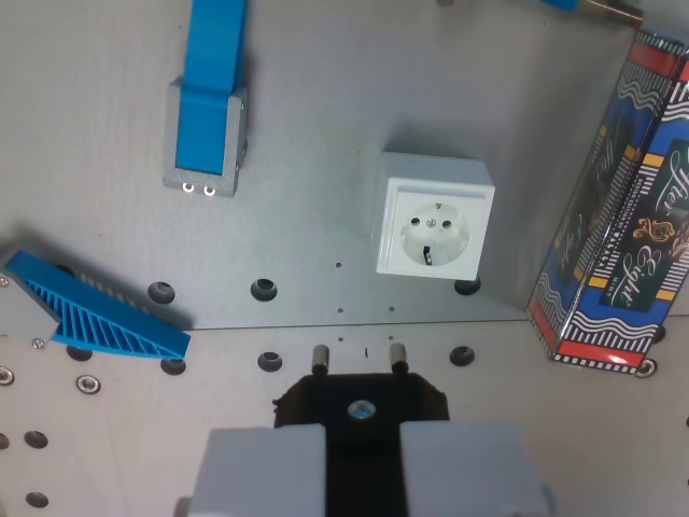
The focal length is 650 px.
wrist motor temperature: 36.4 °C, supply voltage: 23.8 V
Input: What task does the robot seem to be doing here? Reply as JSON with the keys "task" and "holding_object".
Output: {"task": "positioning the gripper over a work surface with several objects on it", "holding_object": false}
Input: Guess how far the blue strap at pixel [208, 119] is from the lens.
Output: about 13.9 in
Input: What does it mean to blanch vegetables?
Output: Boil briefly, then cool in ice water
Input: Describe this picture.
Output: A gripper reaches over a pale metal surface with holes in it, where a white power socket, a patterned box and some blue parts are lying.
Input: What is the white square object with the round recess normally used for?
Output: It is normally used to plug in electrical devices so they get mains power.
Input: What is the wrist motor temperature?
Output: The wrist motor temperature is 36.4 °C.
